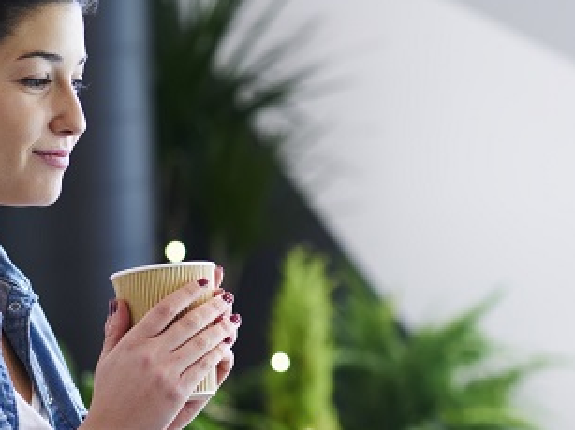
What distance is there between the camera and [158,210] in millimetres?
4310

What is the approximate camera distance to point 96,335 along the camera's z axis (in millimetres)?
3656

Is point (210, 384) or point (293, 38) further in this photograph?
point (293, 38)

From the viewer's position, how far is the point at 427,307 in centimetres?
450

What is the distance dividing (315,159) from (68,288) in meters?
1.06

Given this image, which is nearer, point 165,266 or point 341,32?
point 165,266

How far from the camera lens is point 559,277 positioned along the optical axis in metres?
4.43

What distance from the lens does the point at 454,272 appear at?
4475 millimetres

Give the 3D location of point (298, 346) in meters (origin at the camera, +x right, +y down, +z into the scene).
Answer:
(0.03, 0.33, 3.99)

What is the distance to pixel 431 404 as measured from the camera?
407cm

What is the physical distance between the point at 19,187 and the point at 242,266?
273 cm

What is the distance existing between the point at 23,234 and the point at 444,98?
134 centimetres

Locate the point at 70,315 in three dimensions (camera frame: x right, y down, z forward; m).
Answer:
(-0.48, 0.23, 3.68)

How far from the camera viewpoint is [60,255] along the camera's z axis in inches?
145

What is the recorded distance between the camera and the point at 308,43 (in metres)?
4.53

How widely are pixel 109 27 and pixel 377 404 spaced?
116 centimetres

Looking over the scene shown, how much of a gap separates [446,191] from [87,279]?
1203 mm

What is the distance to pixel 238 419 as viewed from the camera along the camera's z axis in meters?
3.99

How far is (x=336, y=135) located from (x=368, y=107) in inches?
4.6

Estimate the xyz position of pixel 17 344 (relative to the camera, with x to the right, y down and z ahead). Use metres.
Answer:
(-0.33, 0.16, 2.00)

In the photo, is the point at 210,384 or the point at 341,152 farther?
the point at 341,152
